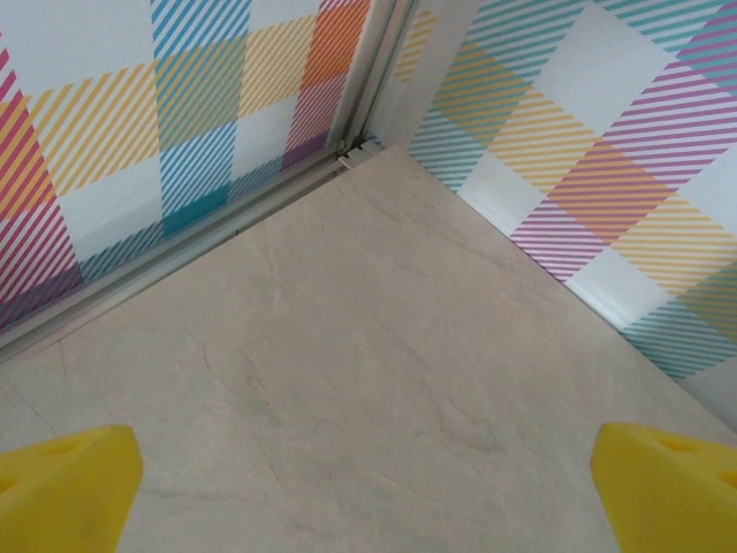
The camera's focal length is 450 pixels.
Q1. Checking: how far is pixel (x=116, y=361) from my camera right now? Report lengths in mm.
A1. 350 millimeters.

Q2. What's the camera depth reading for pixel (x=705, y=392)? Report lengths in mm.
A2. 522 millimeters.

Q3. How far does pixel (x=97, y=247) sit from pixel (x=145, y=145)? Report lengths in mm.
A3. 108 millimeters.

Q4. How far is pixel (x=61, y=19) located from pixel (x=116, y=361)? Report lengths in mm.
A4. 233 millimeters.

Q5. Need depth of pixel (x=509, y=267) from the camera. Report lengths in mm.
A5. 545 millimeters.

